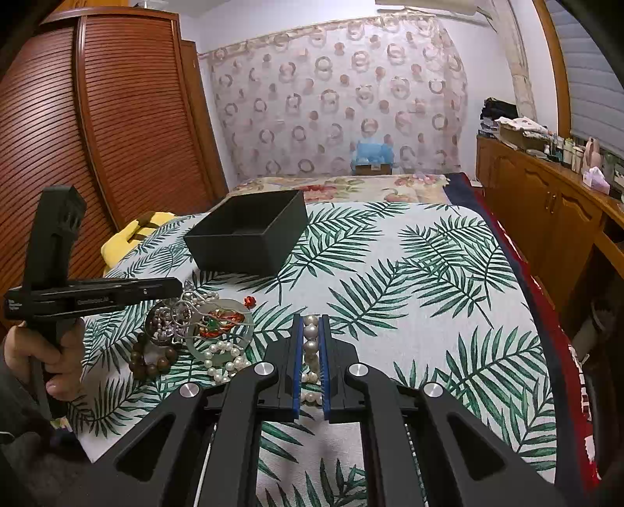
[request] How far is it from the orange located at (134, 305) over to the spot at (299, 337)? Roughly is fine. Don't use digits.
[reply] Can't see any orange.
[request] Which of the spot at (344, 211) or the palm-leaf bedspread located at (410, 281) is the shorter distance from the camera?
[reply] The palm-leaf bedspread located at (410, 281).
